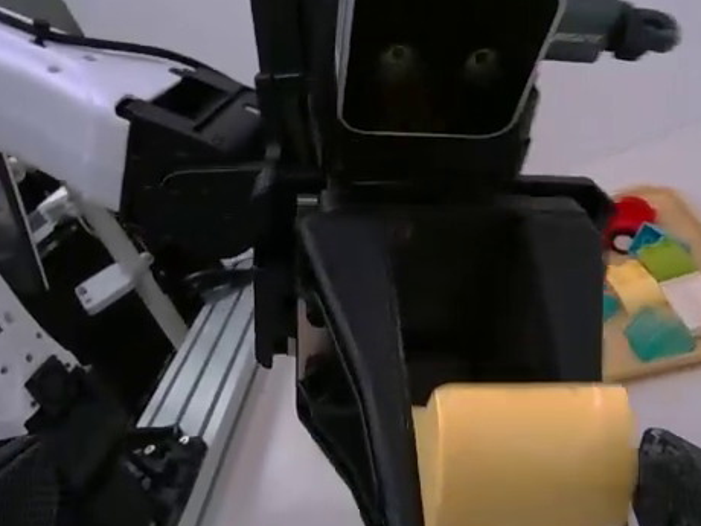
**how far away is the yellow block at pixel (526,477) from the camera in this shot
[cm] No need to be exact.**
9 cm

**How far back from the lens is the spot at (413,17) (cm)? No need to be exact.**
12 cm

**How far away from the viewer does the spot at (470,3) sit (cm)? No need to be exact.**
12 cm

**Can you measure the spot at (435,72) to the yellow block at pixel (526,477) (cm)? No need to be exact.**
8 cm

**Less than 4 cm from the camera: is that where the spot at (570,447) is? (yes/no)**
no

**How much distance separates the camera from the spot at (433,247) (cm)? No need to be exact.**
16 cm

